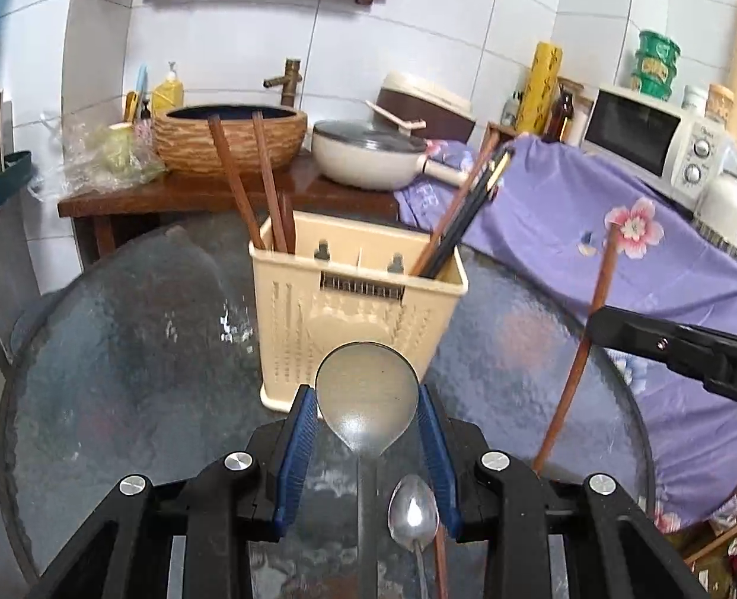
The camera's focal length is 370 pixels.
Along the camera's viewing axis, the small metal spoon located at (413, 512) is 22.9 centimetres out.
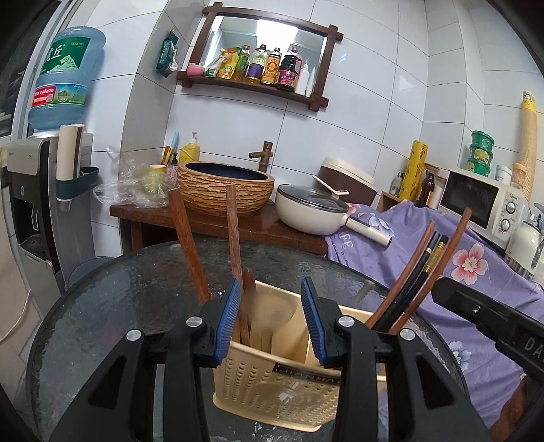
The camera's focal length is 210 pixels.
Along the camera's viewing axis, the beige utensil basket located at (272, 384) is 12.0 centimetres out.
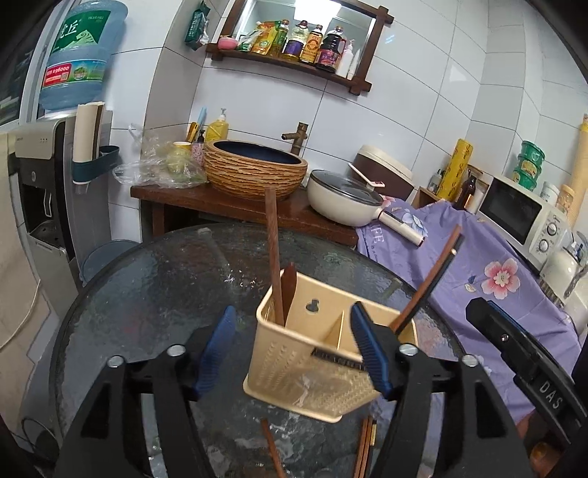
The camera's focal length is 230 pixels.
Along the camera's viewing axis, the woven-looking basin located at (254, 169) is 63.5 centimetres out.
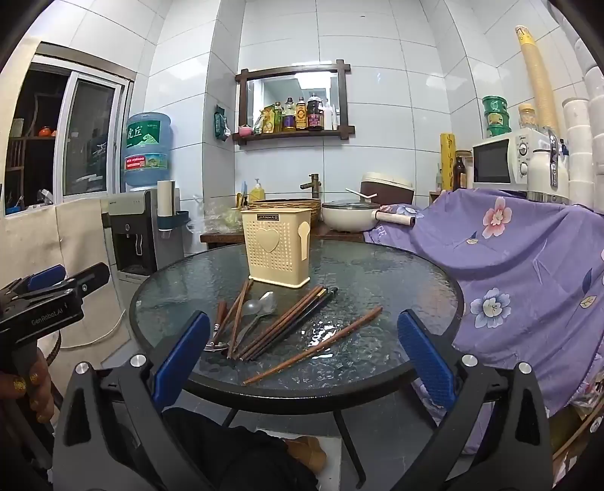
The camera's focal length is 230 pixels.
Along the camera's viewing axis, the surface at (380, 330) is 30.8 centimetres out.
